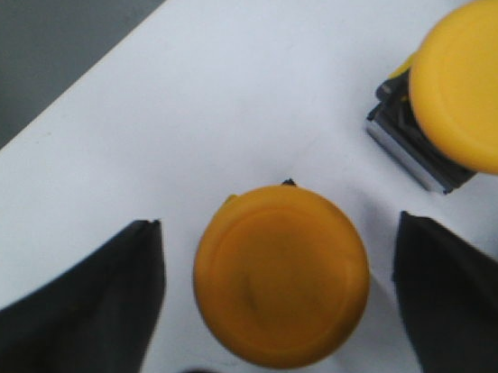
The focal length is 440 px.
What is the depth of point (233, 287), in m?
0.094
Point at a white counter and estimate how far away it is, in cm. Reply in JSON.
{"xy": [260, 85], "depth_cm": 17.4}
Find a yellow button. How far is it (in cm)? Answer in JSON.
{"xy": [281, 275], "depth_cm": 9.3}
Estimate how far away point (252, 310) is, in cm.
9.3
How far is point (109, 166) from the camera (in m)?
0.175
